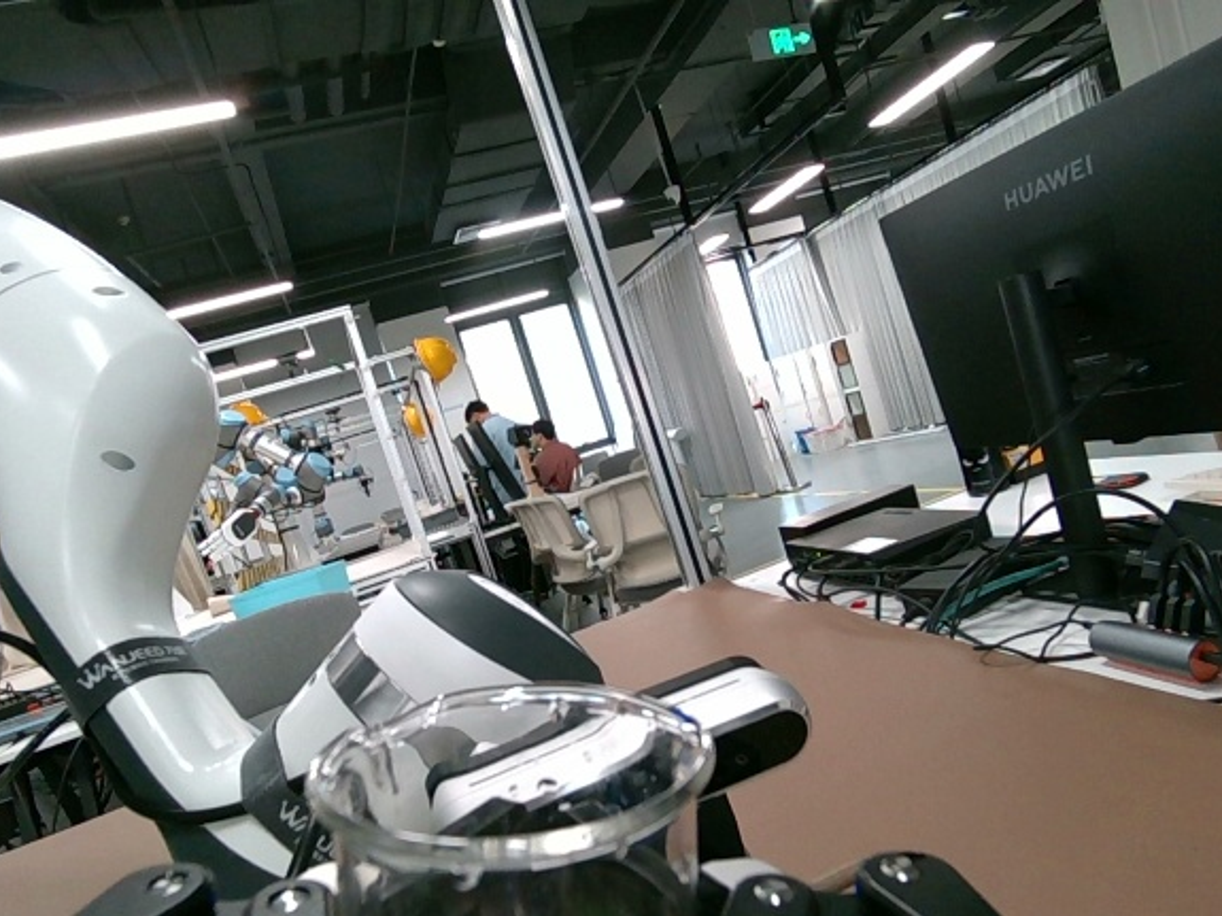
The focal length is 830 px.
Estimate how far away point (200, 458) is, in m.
0.45
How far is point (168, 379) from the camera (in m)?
0.43
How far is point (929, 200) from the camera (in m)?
0.95
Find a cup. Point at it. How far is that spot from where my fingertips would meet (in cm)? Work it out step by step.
Where the fingertips would meet: pixel (550, 813), depth: about 16.4 cm
Cup: pixel (483, 914), depth: about 9.2 cm
Ahead = object depth - fingertip depth = 9.2 - 16.4 = -7.2 cm
Right of the fingertips: about -0.3 cm
Down from the fingertips: about -1.4 cm
Straight-line distance = sqrt(ahead^2 + right^2 + down^2) = sqrt((-7.2)^2 + (-0.3)^2 + (-1.4)^2) = 7.3 cm
